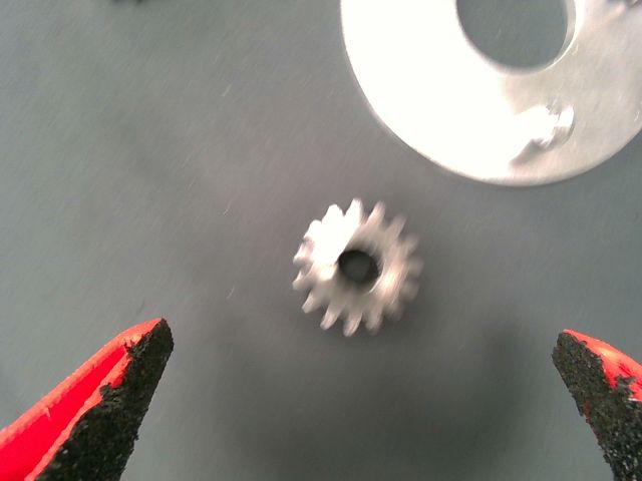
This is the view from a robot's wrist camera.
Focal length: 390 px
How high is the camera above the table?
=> approximately 15 cm
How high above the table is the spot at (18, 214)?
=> approximately 0 cm
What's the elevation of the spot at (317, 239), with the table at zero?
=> approximately 2 cm
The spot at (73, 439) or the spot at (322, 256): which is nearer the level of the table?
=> the spot at (322, 256)
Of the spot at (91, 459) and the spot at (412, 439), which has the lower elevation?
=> the spot at (412, 439)
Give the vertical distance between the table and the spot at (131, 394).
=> approximately 7 cm
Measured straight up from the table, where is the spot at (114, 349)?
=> approximately 6 cm
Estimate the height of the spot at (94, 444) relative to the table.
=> approximately 8 cm
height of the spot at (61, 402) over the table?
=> approximately 8 cm
